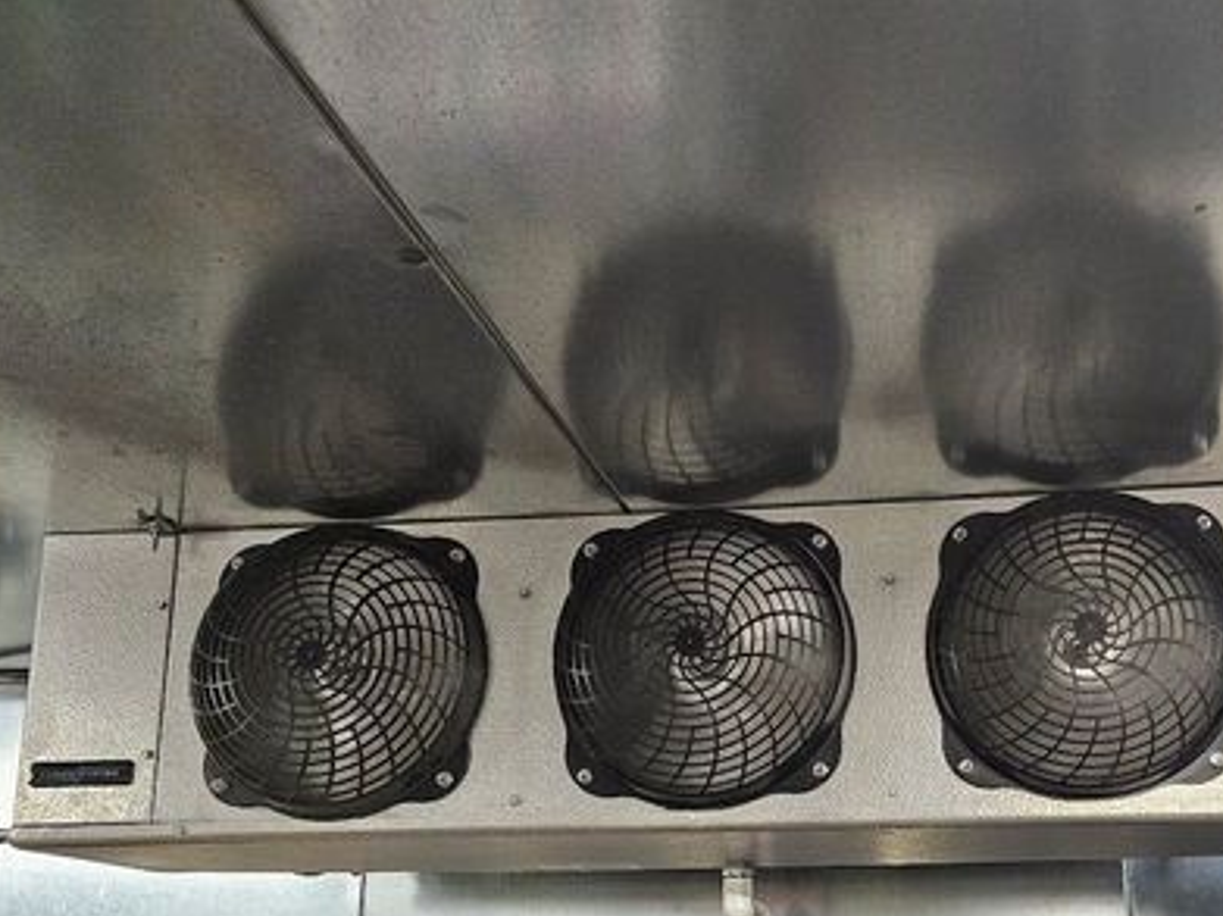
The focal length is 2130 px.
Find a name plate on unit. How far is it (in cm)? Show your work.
Position in the image: (82, 773)
Edge pixels: (29, 776), (136, 773)
Size in pixels = √((136 − 29)² + (776 − 773)²) = 107 px
Physical size ≈ 12.7 cm
Depth = focal length × physical size / size in pixels = 2130 × 12.7 / 107 = 252.8 cm
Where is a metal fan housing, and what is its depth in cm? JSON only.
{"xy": [1086, 645], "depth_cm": 240.1}
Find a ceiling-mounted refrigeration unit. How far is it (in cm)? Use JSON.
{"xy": [683, 692], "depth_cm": 247.1}
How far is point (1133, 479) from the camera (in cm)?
242.6
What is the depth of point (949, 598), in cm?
243.6
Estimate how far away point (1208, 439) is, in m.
2.33
